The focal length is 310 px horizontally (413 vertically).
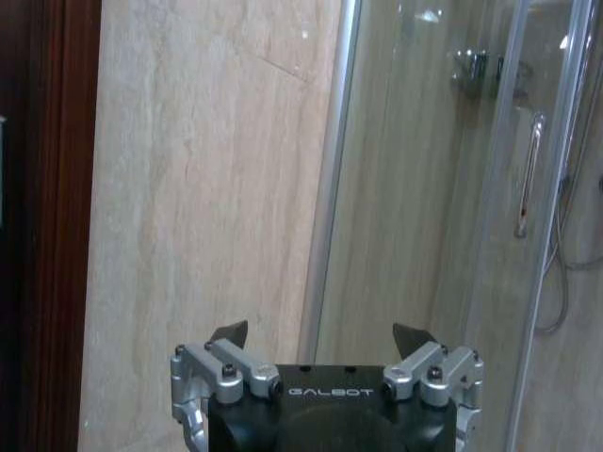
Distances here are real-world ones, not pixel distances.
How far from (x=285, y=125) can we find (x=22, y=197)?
0.452m

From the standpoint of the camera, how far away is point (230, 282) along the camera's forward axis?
2.092 ft

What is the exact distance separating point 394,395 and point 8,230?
57.2 cm

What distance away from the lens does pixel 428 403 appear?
0.126 meters

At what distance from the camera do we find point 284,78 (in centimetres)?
65.6

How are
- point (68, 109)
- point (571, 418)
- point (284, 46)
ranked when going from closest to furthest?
point (68, 109), point (284, 46), point (571, 418)

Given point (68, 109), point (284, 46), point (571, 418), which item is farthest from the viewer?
point (571, 418)

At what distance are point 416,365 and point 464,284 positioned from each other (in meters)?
0.467

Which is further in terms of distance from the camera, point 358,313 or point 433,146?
point 358,313

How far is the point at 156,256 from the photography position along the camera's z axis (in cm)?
53.6

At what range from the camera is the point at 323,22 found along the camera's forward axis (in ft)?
2.313

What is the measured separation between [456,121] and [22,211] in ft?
2.304

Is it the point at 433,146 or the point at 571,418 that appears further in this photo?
the point at 571,418

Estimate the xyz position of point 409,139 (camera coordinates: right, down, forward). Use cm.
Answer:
(21.1, -14.0, 63.1)

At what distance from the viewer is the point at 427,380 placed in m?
0.130

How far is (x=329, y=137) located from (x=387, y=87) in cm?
15.8

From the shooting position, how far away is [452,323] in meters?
0.551

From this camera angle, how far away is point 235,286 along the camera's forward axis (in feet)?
2.119

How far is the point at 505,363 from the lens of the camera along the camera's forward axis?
50.5 centimetres

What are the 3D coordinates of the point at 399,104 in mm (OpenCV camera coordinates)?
(196, -202, 653)

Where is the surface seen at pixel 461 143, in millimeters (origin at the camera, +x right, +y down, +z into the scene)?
(281, -119, 558)

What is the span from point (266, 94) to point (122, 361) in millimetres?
460
